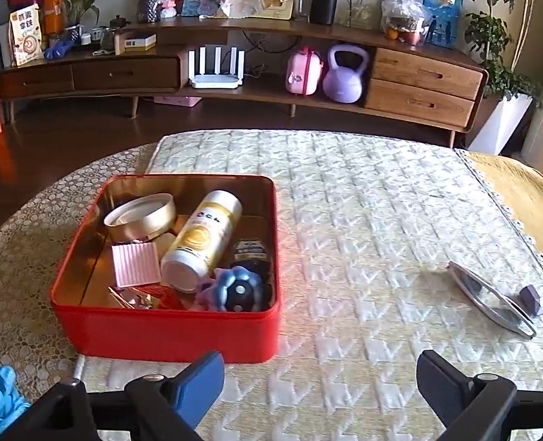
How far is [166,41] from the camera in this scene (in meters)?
1.64

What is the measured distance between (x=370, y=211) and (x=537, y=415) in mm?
400

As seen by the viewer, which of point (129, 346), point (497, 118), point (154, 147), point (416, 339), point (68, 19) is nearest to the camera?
point (129, 346)

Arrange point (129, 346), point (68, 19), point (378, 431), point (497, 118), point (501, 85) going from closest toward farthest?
point (378, 431) → point (129, 346) → point (501, 85) → point (497, 118) → point (68, 19)

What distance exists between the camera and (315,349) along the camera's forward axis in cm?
30.3

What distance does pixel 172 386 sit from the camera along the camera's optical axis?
10.7cm

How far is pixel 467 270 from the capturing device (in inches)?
14.89

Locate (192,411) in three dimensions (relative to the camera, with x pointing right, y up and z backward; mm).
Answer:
(-27, -61, -112)

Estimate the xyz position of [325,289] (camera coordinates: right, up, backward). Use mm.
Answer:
(51, -65, -357)

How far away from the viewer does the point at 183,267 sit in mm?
311

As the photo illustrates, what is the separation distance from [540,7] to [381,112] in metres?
0.99

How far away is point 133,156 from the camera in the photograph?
54.8 centimetres

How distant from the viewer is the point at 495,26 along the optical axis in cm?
139.6

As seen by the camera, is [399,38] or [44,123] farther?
[44,123]

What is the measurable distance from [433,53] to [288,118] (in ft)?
2.43

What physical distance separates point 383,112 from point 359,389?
1527mm

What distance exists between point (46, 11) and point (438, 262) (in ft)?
7.41

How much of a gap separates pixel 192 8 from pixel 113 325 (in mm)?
1805

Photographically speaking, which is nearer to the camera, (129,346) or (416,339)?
(129,346)

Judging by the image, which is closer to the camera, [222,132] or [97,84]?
[222,132]

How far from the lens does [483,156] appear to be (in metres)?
0.63

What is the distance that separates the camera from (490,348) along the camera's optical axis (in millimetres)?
303

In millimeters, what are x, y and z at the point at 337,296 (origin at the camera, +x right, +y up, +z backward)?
(61, -71, -351)
